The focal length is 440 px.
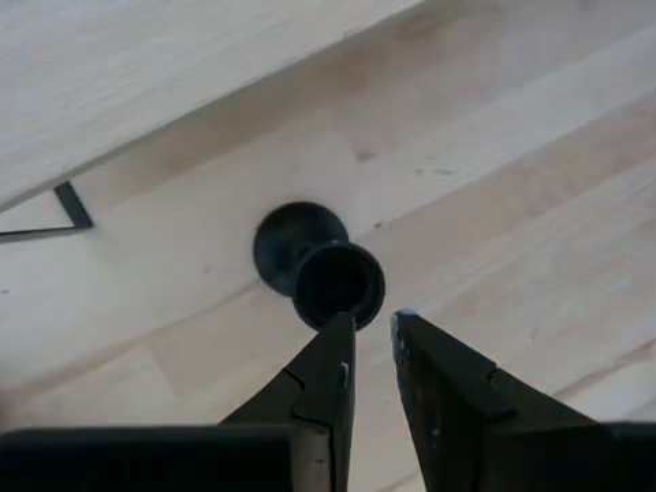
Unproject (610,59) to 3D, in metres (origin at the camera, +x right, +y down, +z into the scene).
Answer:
(0.217, -0.144, 0.337)

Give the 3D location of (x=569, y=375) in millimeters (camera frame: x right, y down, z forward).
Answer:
(198, 106, 359)

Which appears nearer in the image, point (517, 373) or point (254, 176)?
point (254, 176)

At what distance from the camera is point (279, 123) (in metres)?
0.309

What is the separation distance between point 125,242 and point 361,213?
6.53 inches

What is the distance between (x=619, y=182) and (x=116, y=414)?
0.421 m

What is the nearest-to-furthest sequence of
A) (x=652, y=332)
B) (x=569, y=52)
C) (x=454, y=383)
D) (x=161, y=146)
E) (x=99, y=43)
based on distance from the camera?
1. (x=454, y=383)
2. (x=99, y=43)
3. (x=161, y=146)
4. (x=569, y=52)
5. (x=652, y=332)

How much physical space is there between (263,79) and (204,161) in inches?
5.91

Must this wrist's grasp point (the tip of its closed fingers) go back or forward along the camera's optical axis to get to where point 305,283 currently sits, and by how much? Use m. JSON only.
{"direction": "forward", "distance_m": 0.042}

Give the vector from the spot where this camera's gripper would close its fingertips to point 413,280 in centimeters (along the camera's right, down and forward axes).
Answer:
(5.4, 0.6, 22.4)

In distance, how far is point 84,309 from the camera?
0.994 feet

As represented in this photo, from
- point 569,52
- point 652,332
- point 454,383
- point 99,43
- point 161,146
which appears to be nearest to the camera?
point 454,383

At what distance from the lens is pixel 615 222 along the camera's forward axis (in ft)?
1.153

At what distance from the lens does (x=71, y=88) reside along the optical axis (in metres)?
0.155

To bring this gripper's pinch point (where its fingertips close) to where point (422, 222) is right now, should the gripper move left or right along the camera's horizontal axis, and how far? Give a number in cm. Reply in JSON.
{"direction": "right", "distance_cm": 6.0}

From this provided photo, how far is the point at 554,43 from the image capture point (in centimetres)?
33.0

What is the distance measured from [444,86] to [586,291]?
20.0 cm

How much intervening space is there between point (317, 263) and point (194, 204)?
0.600 feet

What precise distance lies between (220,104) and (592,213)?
30.9 centimetres

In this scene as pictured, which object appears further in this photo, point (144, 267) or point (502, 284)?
point (502, 284)

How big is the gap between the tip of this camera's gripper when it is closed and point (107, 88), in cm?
12.6

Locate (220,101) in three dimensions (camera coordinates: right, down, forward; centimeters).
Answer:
(-4.1, -5.4, 16.8)

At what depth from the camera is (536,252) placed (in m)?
0.344

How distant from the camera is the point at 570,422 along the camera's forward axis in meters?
0.056

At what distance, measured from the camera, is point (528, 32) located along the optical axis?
32.6 cm

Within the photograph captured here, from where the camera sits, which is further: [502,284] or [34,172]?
[502,284]

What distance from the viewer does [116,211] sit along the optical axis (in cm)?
30.0
